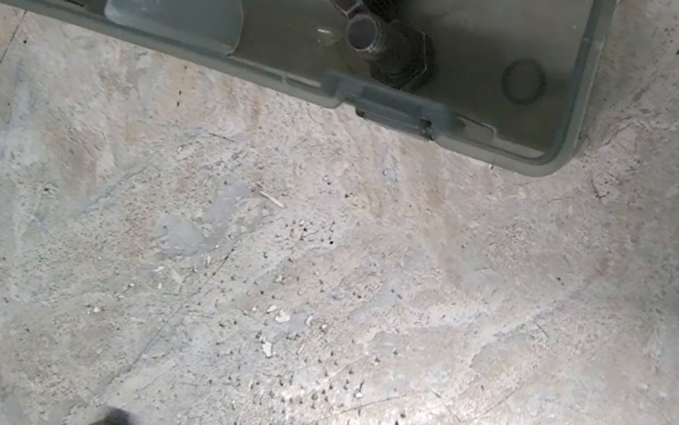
[INFO] the spot at pixel (114, 118) z distance from camera: 27.8 cm
[INFO] the spot at pixel (210, 143)-the spot at pixel (643, 186) closer to camera: The spot at pixel (643, 186)
[INFO] the spot at pixel (241, 98)/the spot at pixel (676, 248) closer to camera: The spot at pixel (676, 248)
[INFO] range the spot at pixel (676, 248) to the spot at pixel (241, 98): 17.5 cm
